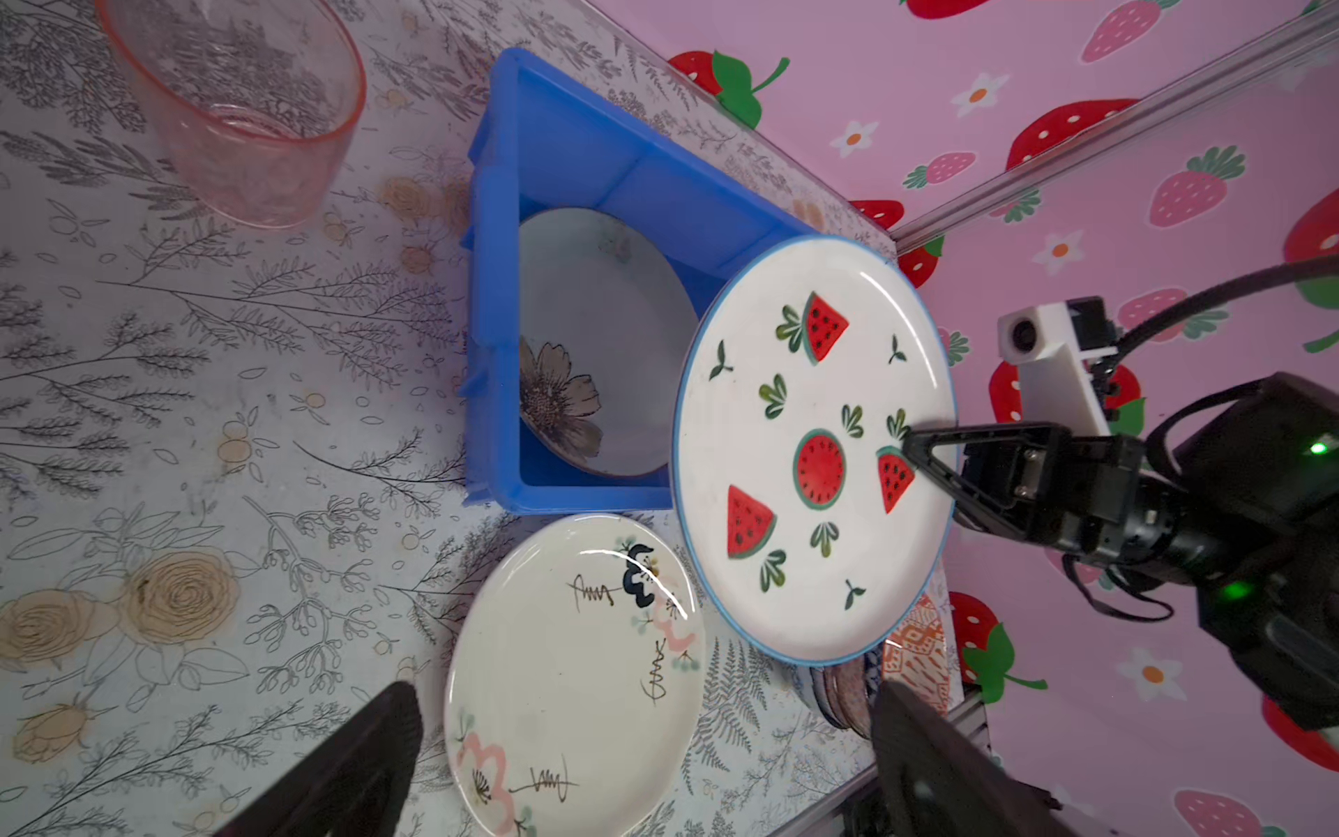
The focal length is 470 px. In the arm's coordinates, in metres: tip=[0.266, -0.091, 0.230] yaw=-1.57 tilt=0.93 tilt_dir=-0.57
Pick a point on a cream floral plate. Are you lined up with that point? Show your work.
Cream floral plate: pixel (607, 309)
Spot straight below the gripper: (411, 625)
Error right in the picture ~ 0.109 m
Error up in the picture ~ 0.215 m
Picture right, in the arm's axes = (cos(yaw), sin(yaw)) = (cos(-1.57), sin(-1.57)) = (0.001, -1.000)
Picture up, in the arm's axes = (-sin(yaw), cos(yaw)) = (1.000, 0.001)
Move = error right * picture right + error up * picture up = 0.109 * (0.001, -1.000) + 0.215 * (1.000, 0.001) = (0.215, -0.109) m
Goal = tip + move = (0.266, -0.091) + (0.215, -0.109) = (0.481, -0.200) m
Distance to move = sqrt(0.215**2 + (-0.109)**2) = 0.241 m
Lined up (within 0.02 m)? 0.241 >= 0.02, so no
